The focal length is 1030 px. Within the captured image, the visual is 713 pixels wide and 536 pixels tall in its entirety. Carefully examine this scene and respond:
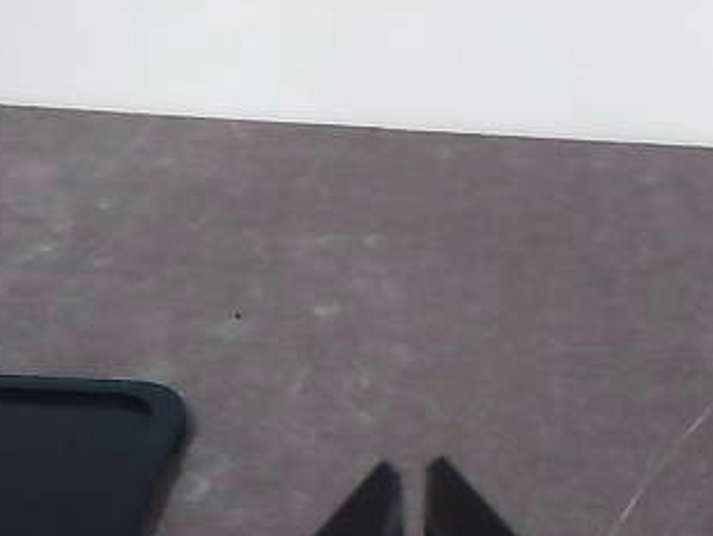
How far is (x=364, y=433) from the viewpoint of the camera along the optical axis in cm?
39.9

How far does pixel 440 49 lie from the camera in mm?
700

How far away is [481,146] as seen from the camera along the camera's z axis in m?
0.704

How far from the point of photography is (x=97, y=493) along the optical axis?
35.8cm

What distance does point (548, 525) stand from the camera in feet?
1.160

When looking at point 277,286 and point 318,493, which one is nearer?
point 318,493

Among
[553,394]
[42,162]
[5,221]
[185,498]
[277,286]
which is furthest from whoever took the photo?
[42,162]

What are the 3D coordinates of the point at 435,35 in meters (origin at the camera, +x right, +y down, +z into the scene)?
(0.054, -0.157, 0.696)

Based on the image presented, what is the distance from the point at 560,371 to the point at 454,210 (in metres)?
0.179

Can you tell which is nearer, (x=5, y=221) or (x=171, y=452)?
(x=171, y=452)

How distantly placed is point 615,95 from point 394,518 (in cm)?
63.6

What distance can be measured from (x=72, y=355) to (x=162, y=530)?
12.2 cm

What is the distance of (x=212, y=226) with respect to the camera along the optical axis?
569 millimetres

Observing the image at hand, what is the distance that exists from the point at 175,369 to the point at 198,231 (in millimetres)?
142

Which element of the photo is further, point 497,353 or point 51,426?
point 497,353

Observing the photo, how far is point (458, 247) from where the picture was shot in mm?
558

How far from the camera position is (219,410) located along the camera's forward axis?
16.21 inches

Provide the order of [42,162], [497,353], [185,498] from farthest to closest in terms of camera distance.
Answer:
[42,162] > [497,353] > [185,498]

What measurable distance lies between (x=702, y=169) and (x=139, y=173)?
36.6 centimetres

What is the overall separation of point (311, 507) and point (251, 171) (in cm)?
32.5

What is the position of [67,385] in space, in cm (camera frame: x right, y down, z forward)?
(-11.2, 4.6, 41.1)

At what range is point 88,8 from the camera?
0.710 m

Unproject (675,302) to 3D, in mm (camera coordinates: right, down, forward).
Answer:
(157, 17, 506)
